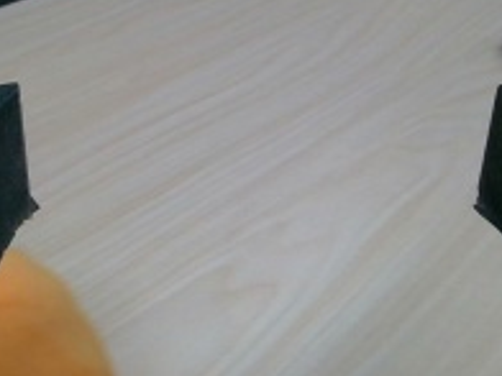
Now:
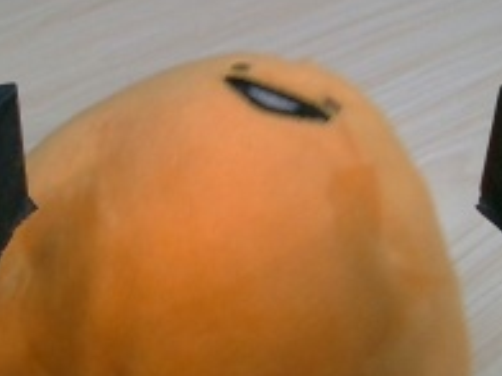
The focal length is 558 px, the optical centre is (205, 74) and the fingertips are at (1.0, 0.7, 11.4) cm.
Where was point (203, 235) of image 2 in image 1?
out of view
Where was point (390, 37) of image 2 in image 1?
[184, 135]
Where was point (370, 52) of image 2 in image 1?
[162, 155]
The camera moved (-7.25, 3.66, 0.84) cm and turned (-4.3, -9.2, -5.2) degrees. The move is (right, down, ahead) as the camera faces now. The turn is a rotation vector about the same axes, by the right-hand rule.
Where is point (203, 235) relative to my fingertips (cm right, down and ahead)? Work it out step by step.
In image 1: out of view, so can't triangulate
Depth by eye ≈ 9.3 cm
Right of the camera = (x − centre x) × depth ÷ focal length = (203 − 205) × 9.3 ÷ 558 = 0.0 cm
Down from the camera = (y − centre y) × depth ÷ focal length = (235 − 74) × 9.3 ÷ 558 = 2.7 cm
Offset = (right, down, depth) − fingertips = (0.0, 2.7, 9.3) − (1.0, 0.7, 11.4) = (-1.0, 2.0, -2.1) cm
Between the fingers? maybe
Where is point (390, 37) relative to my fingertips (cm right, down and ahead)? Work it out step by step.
In image 1: (184, 135)
Lens distortion: small
With the camera's turn undone = (184, 135) rotated by (4.3, 9.2, 5.2) degrees = (270, 95)
Parallax in x = 270 − 390 = -120 px
Pixels from centre = 270 − 205 = 65 px
Depth = (focal length × move right − pixels from centre × move ahead) ÷ parallax = (558 × (-7.25) − 65 × 0.84) ÷ (-120) = (-4045.5 − 54.6) ÷ (-120) = -4100.1 ÷ (-120) = 34.2 cm
Right of the camera = (x − centre x) × depth ÷ focal length = (390 − 205) × 34.2 ÷ 558 = 11.3 cm
Down from the camera = (y − centre y) × depth ÷ focal length = (37 − 74) × 34.2 ÷ 558 = -2.3 cm
Offset = (right, down, depth) − fingertips = (11.3, -2.3, 34.2) − (1.0, 0.7, 11.4) = (10.3, -3.0, 22.8) cm
Between the fingers? no
